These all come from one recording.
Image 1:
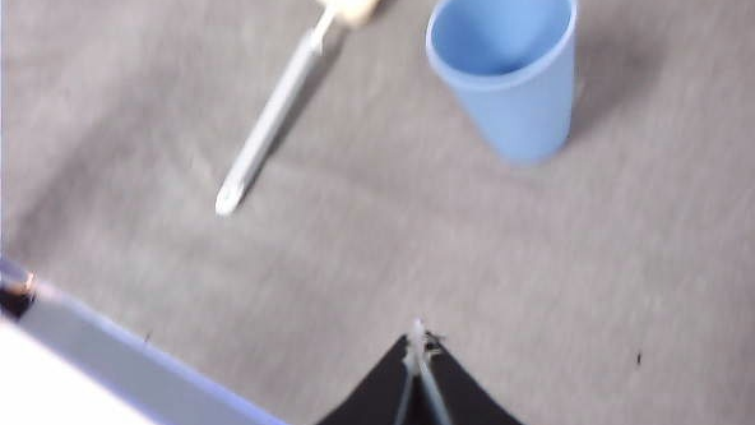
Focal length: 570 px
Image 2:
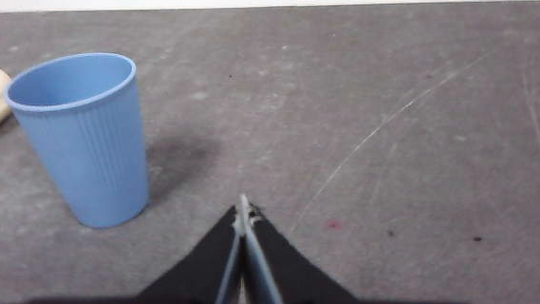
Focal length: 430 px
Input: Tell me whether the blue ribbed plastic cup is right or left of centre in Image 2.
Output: Left.
